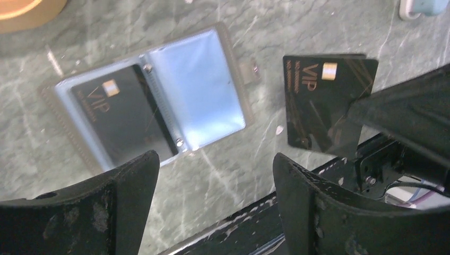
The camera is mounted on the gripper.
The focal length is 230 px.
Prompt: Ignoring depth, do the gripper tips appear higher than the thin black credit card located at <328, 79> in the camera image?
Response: No

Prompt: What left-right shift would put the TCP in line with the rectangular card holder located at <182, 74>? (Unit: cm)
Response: Left 3.1 cm

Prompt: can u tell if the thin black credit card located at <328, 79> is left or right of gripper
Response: Right

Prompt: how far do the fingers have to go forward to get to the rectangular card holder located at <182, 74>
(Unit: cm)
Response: 8.1 cm

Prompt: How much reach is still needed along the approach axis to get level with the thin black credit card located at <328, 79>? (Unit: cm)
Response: 4.7 cm

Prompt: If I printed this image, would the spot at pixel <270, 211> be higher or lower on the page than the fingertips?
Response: Lower

